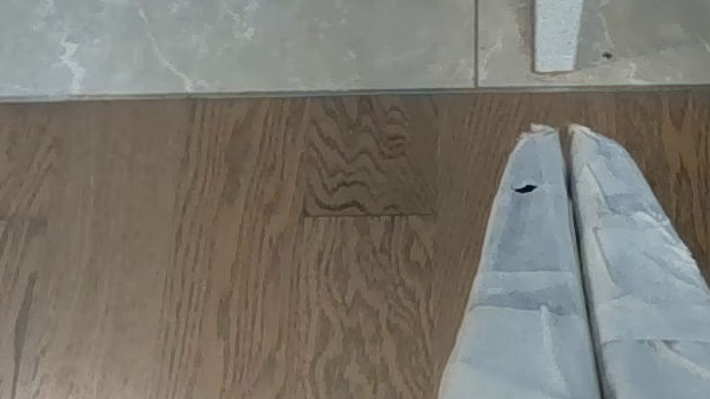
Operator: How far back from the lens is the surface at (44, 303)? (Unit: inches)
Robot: 31.0 inches
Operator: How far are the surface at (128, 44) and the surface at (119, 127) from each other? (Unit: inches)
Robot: 3.9 inches
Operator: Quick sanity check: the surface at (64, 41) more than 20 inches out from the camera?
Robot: yes
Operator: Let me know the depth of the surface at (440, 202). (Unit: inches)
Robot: 29.0 inches
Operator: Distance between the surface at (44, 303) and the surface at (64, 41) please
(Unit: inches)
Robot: 11.4 inches
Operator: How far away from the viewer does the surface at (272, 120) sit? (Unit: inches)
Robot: 31.6 inches
